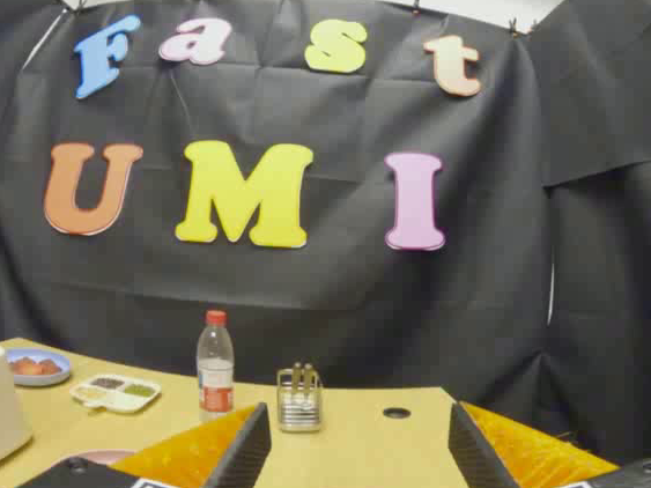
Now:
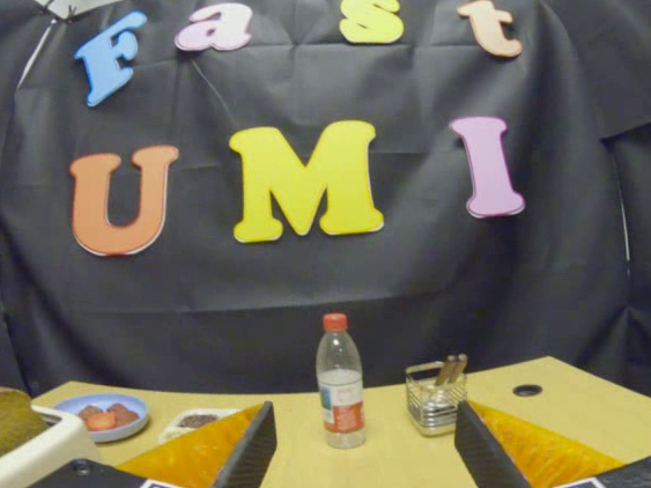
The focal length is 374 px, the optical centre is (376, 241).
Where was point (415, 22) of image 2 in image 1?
[379, 53]
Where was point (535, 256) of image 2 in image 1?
[452, 292]
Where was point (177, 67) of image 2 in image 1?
[156, 74]
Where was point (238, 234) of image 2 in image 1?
[179, 232]
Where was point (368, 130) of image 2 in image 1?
[307, 154]
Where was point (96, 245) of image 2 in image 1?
[60, 223]
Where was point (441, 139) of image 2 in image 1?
[375, 170]
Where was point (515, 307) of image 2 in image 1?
[420, 336]
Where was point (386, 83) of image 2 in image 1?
[336, 112]
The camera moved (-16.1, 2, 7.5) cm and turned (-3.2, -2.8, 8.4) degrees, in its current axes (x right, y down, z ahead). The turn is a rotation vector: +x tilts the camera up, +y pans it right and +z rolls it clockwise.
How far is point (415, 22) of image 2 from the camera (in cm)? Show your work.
Same point in image 1: (379, 53)
Lens distortion: too large to triangulate
Depth by eye: about 96.2 cm
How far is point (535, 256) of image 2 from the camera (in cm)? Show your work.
Same point in image 1: (452, 292)
Lens distortion: too large to triangulate
Depth by eye: about 95.5 cm
